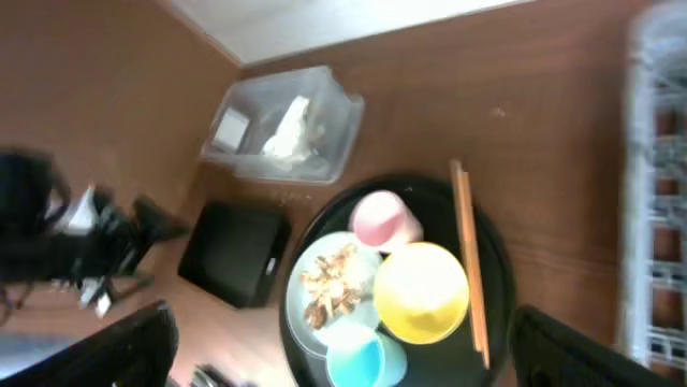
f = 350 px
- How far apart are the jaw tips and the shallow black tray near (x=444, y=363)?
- 38.7 centimetres
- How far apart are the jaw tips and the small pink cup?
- 37.2 centimetres
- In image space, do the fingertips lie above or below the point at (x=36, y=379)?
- above
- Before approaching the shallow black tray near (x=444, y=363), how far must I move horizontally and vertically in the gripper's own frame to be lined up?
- right 12.4 centimetres, then down 29.0 centimetres
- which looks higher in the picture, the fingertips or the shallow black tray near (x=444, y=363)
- the fingertips
